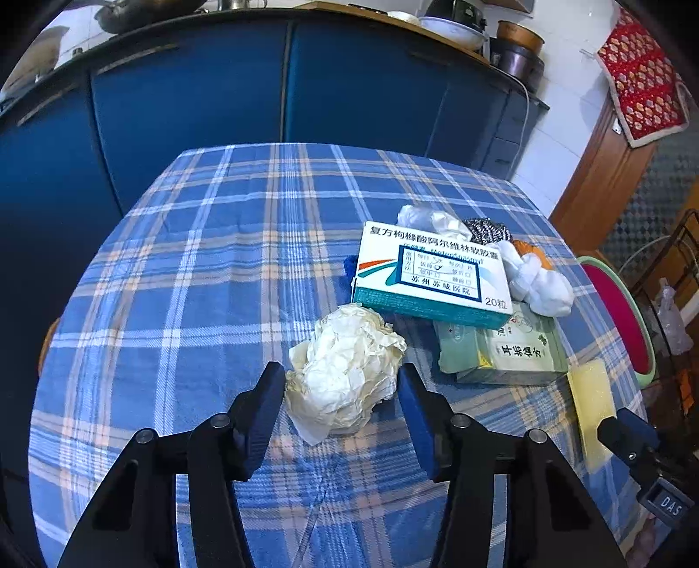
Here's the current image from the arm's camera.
Order the white-and-teal medicine box seen at x=430, y=280 and the steel scourer seen at x=487, y=230 by distance to the camera: which is closest? Answer: The white-and-teal medicine box
Order the green tea box seen at x=511, y=354 and the crumpled paper wad seen at x=345, y=372 by distance to the camera: which is closest? Answer: The crumpled paper wad
Order the blue plaid tablecloth seen at x=184, y=280 and the surface at x=212, y=145 by distance to the camera: which is closest? Answer: The blue plaid tablecloth seen at x=184, y=280
Order the surface at x=251, y=467 and the surface at x=510, y=389 by distance to the camera: which is closest? Answer: The surface at x=251, y=467
